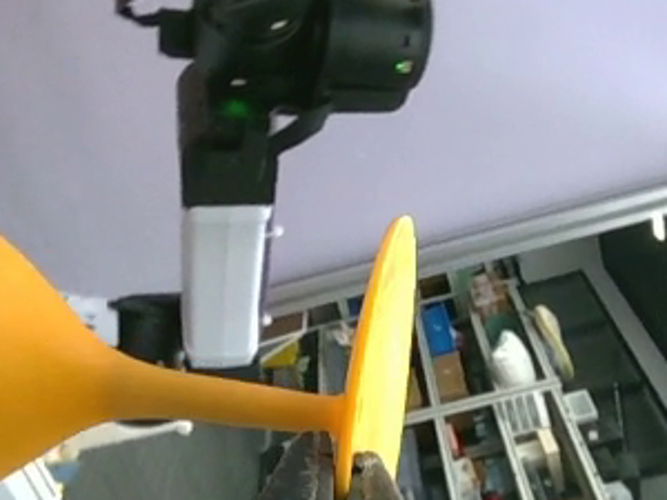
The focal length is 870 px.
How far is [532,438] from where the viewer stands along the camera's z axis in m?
5.260

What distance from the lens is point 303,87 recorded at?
49.0 centimetres

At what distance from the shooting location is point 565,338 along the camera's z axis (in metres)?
5.870

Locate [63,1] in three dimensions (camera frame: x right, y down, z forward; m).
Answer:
(-0.241, -0.221, 0.799)

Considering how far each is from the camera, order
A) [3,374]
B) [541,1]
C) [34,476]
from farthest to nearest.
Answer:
[34,476], [541,1], [3,374]

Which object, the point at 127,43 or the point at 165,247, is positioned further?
the point at 165,247

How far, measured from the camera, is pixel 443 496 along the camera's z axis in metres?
5.147

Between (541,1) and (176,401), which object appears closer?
(176,401)

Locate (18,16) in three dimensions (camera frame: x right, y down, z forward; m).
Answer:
(-0.283, -0.209, 0.804)

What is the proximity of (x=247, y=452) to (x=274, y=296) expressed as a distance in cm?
450.0

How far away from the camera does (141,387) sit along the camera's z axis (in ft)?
0.536

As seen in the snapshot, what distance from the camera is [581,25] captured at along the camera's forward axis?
81.3cm

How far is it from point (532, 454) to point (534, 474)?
152mm

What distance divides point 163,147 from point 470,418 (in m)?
4.983

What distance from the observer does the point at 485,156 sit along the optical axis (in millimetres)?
864

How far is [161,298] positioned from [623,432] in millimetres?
4981

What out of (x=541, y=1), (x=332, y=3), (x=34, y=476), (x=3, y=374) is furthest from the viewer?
(x=34, y=476)

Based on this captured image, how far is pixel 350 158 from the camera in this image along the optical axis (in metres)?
0.862

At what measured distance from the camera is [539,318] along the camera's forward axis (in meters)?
5.943

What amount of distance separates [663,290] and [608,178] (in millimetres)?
4912

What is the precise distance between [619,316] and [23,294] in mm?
5926

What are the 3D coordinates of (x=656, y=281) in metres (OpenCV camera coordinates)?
(2.064, 0.202, 5.510)

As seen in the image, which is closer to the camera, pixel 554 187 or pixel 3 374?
pixel 3 374
